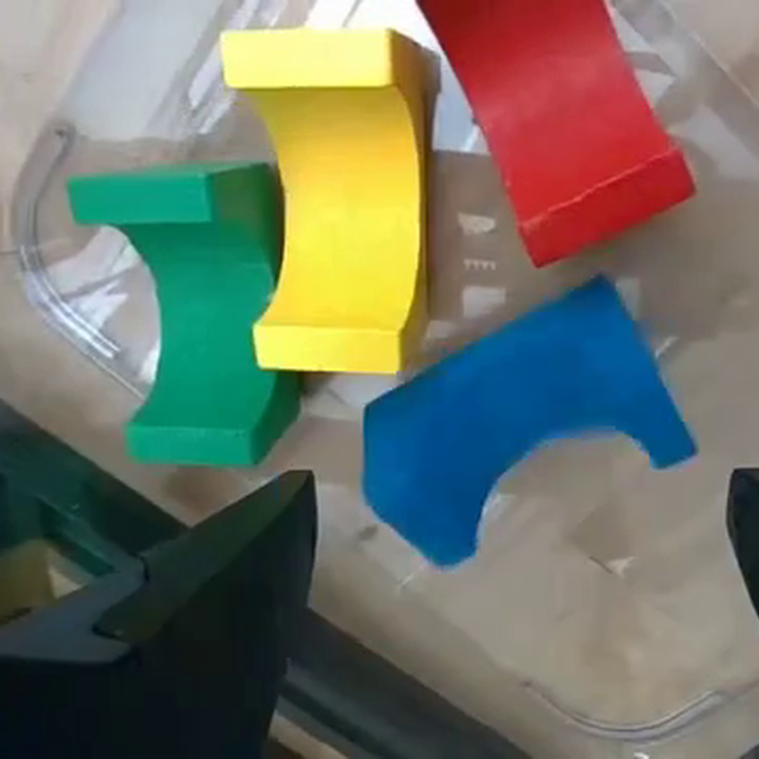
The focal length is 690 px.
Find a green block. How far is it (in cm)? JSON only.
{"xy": [197, 213], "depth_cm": 12.9}
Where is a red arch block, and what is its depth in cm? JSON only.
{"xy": [585, 150], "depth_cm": 11.8}
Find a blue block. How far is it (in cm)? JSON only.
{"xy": [557, 378], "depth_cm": 13.6}
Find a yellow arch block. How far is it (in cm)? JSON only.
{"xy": [332, 83], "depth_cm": 11.7}
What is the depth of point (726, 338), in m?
0.160
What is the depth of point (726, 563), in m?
0.184
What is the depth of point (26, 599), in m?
0.158
